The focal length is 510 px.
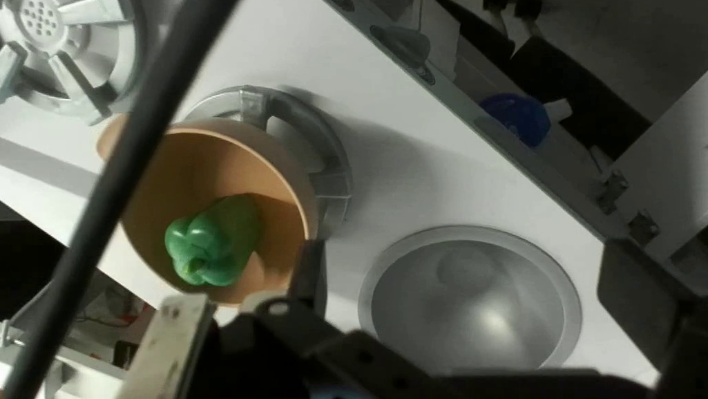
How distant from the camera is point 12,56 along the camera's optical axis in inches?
13.17

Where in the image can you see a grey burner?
(329, 184)

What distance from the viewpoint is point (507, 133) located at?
368mm

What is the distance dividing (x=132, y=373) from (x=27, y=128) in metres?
0.371

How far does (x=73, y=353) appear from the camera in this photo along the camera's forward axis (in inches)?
37.68

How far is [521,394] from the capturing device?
0.286ft

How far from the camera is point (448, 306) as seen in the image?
15.25 inches

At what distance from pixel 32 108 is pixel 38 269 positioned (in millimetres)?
1197

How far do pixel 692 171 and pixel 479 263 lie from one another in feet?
0.854

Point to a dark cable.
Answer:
[119,189]

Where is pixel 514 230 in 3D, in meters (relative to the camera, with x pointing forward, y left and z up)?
(0.333, -0.107, -0.021)

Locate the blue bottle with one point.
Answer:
[517,116]

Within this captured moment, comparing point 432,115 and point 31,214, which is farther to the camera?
point 31,214

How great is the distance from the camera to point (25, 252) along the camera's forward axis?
4.413 ft

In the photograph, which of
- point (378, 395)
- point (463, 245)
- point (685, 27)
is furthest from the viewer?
point (685, 27)

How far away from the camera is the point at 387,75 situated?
1.010ft

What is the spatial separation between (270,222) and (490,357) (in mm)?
204

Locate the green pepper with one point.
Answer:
[212, 240]

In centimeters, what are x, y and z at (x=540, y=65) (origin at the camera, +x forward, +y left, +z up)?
(71.6, -26.7, 19.1)

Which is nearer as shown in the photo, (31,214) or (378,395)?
(378,395)

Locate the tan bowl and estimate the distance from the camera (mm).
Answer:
(271, 158), 269 mm

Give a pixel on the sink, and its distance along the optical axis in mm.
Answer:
(572,307), 345 mm

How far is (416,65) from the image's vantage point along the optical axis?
0.325 m
